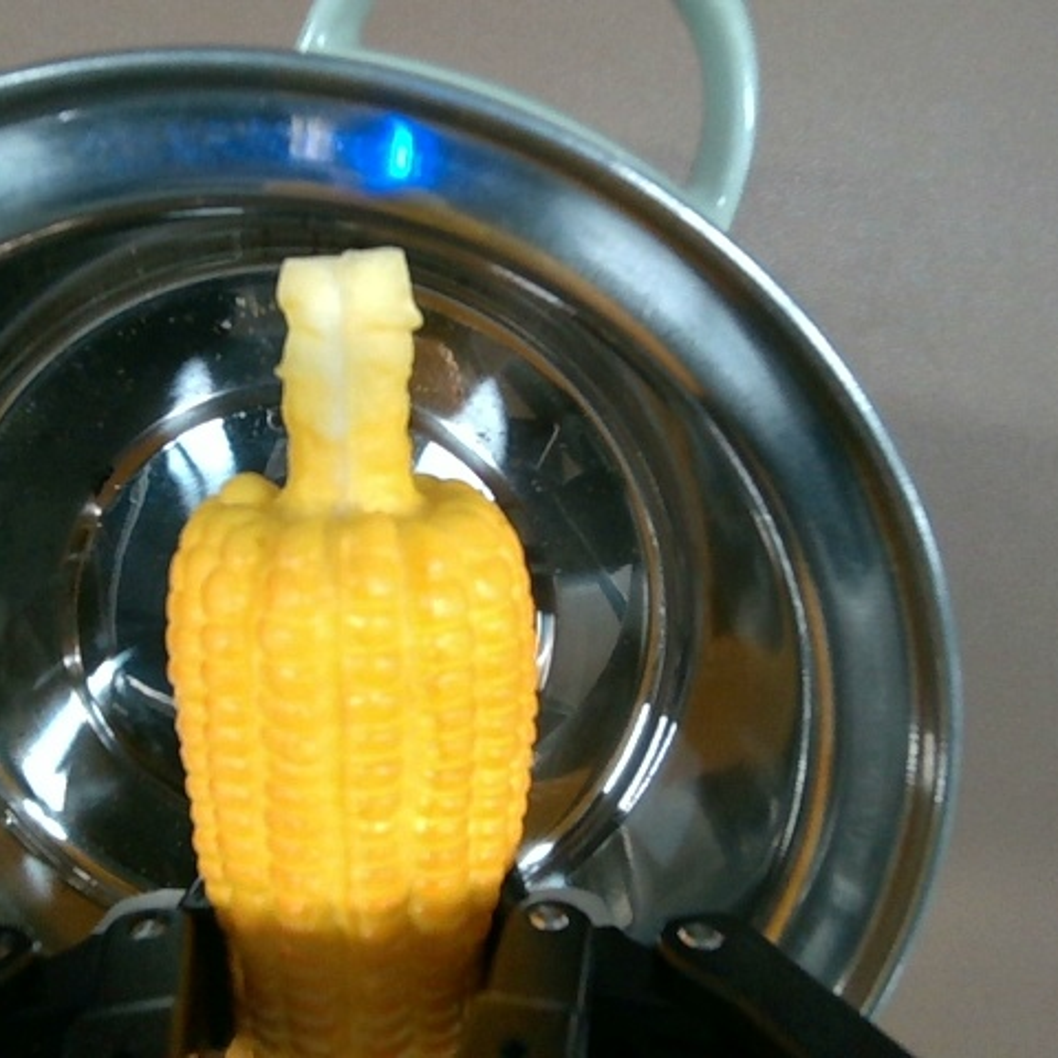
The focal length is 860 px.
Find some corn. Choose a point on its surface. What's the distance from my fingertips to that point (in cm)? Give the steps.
Where the fingertips would meet: at (370, 842), depth: about 16.4 cm
Corn: at (349, 607), depth: about 10.3 cm
Forward = object depth - fingertip depth = 10.3 - 16.4 = -6.1 cm
Right of the fingertips: about 0.1 cm
Down from the fingertips: about -5.1 cm
Total distance = sqrt(forward^2 + right^2 + down^2) = sqrt((-6.1)^2 + 0.1^2 + (-5.1)^2) = 8.0 cm
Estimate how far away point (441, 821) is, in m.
0.11
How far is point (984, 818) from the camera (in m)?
0.30
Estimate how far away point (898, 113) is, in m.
0.24
